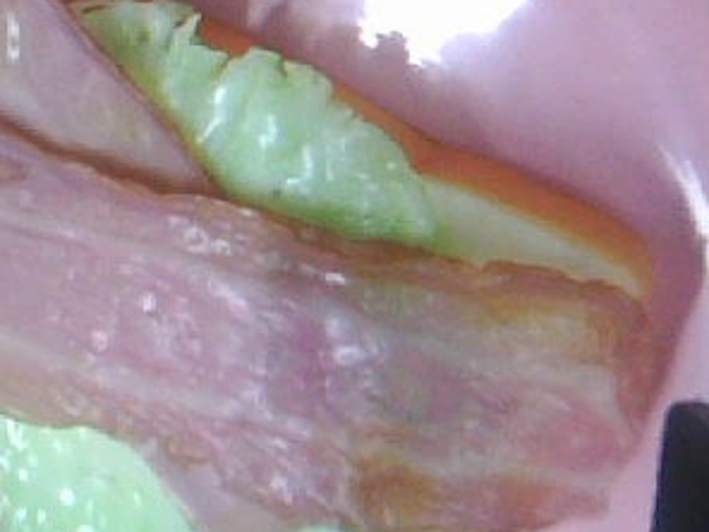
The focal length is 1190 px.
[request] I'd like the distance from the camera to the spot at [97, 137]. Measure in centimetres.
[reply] 17.6
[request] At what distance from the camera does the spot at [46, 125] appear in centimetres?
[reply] 17.9
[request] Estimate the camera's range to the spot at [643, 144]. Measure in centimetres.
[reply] 18.1
